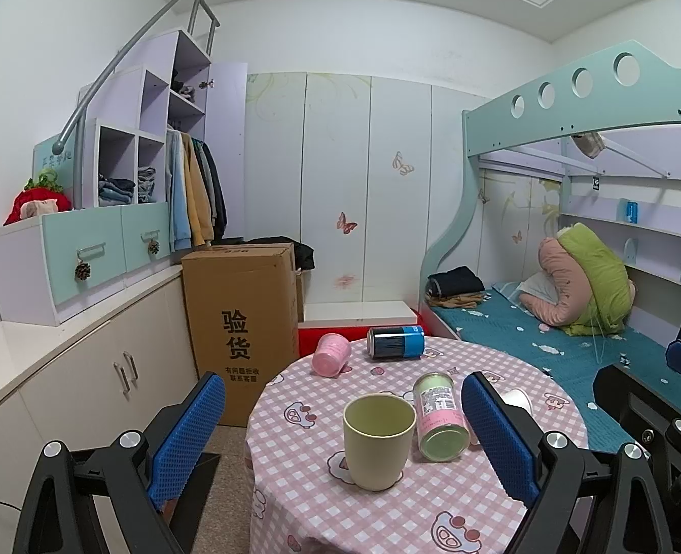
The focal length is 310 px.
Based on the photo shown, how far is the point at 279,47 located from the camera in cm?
160.2

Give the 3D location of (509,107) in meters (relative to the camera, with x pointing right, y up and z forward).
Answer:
(0.852, 0.869, 1.241)

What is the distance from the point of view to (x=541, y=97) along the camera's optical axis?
0.995 m

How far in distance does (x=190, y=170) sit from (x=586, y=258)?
2.100 metres

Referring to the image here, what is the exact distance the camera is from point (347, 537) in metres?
0.241

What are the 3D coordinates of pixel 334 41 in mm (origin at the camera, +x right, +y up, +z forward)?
(-45, 1549, 1621)

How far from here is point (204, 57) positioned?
138.9cm

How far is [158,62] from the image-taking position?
1047mm

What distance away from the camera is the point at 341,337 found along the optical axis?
24.04 inches

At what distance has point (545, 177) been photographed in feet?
6.163

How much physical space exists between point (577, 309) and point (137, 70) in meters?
2.340

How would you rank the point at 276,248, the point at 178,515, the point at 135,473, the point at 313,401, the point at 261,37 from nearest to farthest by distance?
1. the point at 135,473
2. the point at 313,401
3. the point at 178,515
4. the point at 276,248
5. the point at 261,37

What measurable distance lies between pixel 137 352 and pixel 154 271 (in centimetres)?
42.1

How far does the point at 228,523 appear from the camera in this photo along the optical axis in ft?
2.569

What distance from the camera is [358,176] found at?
184.3cm

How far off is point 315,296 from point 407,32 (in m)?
1.958

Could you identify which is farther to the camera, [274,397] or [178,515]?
[178,515]

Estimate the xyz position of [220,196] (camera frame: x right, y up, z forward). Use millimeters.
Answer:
(-682, 462, 1642)

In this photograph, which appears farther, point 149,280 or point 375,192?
point 375,192

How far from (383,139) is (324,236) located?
28.20 inches

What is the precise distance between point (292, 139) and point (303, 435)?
1.732m

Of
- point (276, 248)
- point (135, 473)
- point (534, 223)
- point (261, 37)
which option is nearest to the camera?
point (135, 473)
